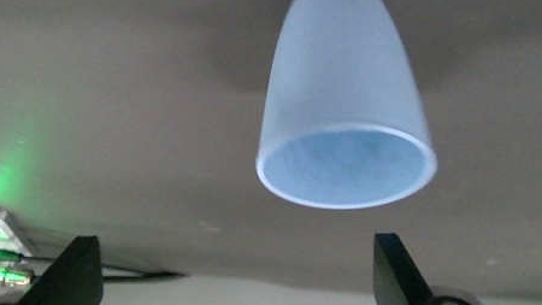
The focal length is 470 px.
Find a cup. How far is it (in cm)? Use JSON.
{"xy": [346, 98], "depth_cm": 17.9}
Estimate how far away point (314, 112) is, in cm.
17.9
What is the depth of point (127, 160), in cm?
43.6
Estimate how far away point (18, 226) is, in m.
0.606
